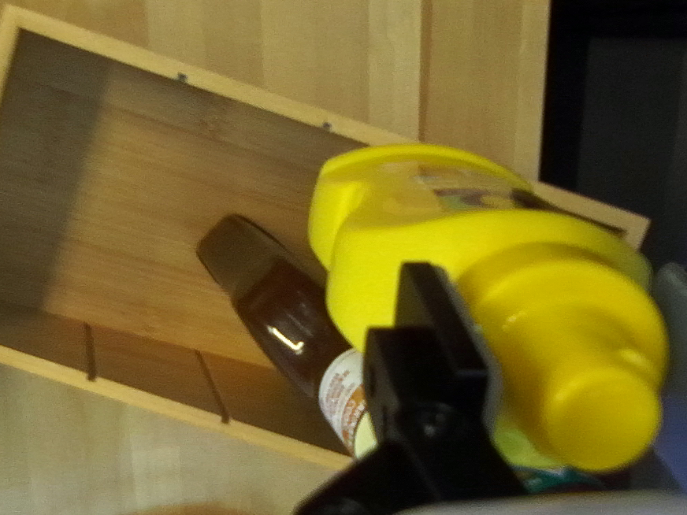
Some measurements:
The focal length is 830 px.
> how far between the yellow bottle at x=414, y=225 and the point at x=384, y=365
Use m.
0.053 meters
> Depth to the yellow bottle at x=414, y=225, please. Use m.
0.183 meters
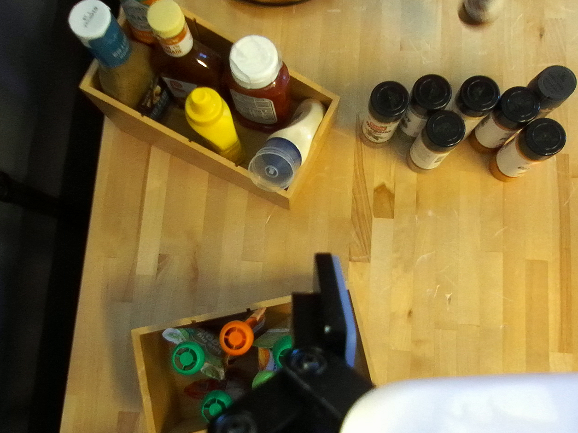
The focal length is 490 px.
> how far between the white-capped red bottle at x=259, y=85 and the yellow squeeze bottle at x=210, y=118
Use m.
0.063 meters
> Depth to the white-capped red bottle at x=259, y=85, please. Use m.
0.530 meters
